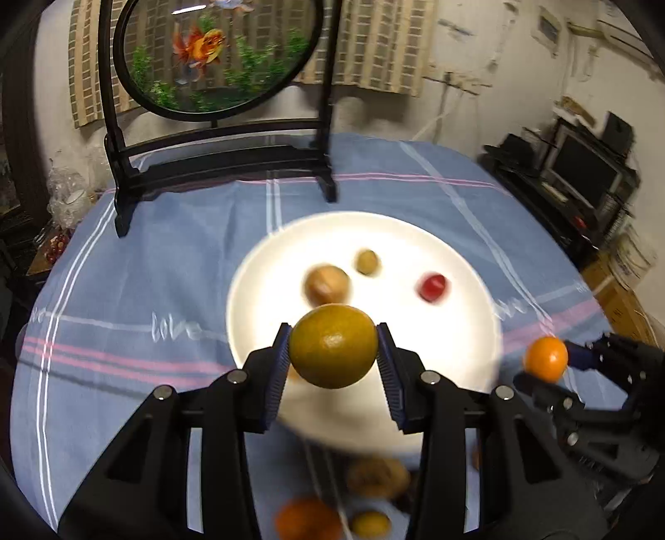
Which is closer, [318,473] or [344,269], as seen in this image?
[318,473]

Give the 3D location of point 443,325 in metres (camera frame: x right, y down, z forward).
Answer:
(0.114, 0.064, 0.240)

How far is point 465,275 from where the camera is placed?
0.261 metres

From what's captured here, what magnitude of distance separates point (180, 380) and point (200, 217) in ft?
0.724

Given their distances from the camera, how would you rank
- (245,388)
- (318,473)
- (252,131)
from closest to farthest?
(245,388)
(318,473)
(252,131)

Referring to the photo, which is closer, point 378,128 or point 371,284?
point 371,284

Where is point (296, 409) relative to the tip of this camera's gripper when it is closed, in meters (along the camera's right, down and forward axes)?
(-0.025, 0.071, 0.032)

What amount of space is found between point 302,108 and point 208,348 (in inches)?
38.27

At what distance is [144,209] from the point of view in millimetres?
328

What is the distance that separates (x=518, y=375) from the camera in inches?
5.08

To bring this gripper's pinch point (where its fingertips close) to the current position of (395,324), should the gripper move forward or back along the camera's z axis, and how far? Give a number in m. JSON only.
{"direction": "forward", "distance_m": 0.108}

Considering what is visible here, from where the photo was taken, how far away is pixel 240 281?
0.218 meters

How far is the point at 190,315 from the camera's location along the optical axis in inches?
8.34

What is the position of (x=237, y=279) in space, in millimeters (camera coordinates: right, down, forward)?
(-85, 15, 218)

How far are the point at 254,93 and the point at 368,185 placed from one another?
0.235 metres

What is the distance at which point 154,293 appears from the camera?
0.224m

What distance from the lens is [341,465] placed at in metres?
0.146

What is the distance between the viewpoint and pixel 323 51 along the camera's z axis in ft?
2.152

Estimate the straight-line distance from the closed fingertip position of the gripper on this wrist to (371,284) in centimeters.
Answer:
14.5

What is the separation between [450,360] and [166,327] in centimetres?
27.2

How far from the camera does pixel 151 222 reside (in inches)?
12.02

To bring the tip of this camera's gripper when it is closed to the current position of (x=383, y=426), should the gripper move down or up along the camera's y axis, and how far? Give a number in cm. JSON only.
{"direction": "down", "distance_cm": 9.1}

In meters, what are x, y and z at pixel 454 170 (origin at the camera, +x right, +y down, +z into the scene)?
(0.268, -0.204, 0.490)

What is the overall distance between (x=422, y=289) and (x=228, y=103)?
354 millimetres

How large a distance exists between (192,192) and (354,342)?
38.4cm

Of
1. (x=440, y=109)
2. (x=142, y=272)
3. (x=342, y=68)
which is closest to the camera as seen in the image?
(x=142, y=272)

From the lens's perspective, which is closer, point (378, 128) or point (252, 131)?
point (252, 131)
